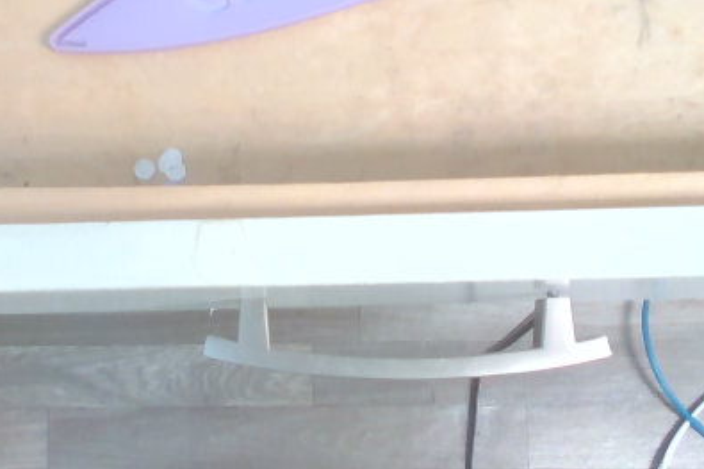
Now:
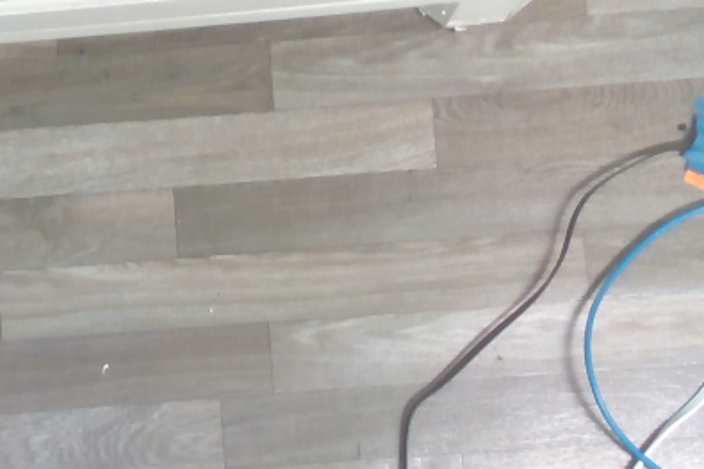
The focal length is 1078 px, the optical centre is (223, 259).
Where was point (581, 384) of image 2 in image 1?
[637, 349]
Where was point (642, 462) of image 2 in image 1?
[689, 422]
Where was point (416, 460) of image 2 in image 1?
[484, 409]
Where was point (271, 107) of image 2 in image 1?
hidden
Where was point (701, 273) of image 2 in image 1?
out of view
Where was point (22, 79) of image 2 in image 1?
hidden
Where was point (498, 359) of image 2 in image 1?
hidden
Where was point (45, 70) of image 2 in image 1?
hidden
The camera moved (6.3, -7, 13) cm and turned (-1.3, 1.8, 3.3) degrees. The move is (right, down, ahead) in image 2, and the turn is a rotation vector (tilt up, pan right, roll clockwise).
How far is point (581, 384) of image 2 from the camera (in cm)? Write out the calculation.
In image 1: (637, 349)
Lens distortion: small
With the camera's turn undone = (637, 349) rotated by (1.3, -1.8, -3.3) degrees = (602, 301)
Parallax in y = 301 - 384 = -83 px
Pixels from centre = 301 - 259 = 42 px
Depth = (focal length * move down - pixels from centre * move ahead) / parallax = (1078 * (-7) - 42 * 13) / (-83) = (-7546 - 546) / (-83) = -8092 / (-83) = 97.5 cm
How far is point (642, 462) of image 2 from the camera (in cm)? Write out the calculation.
In image 1: (689, 422)
Lens distortion: small
With the camera's turn undone = (689, 422) rotated by (1.3, -1.8, -3.3) degrees = (656, 369)
Parallax in y = 369 - 462 = -93 px
Pixels from centre = 369 - 259 = 110 px
Depth = (focal length * move down - pixels from centre * move ahead) / parallax = (1078 * (-7) - 110 * 13) / (-93) = (-7546 - 1430) / (-93) = -8976 / (-93) = 96.5 cm
